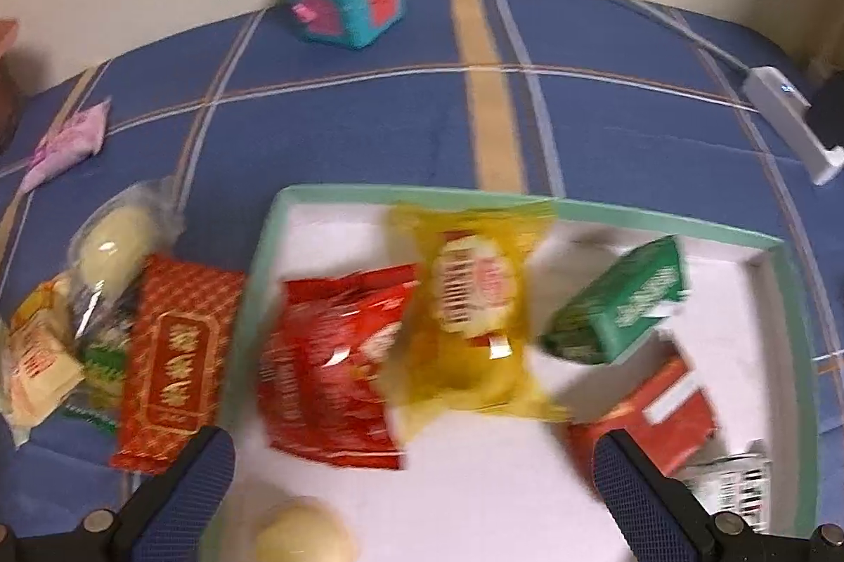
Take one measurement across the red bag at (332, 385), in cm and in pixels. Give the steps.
Actual span ≈ 8.1 cm
Edges: (328, 464), (339, 278)
Span in the image = √((339 - 328)² + (464 - 278)²) = 186 px
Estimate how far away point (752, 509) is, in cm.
13.4
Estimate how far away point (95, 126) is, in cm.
27.3
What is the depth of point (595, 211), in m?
0.20
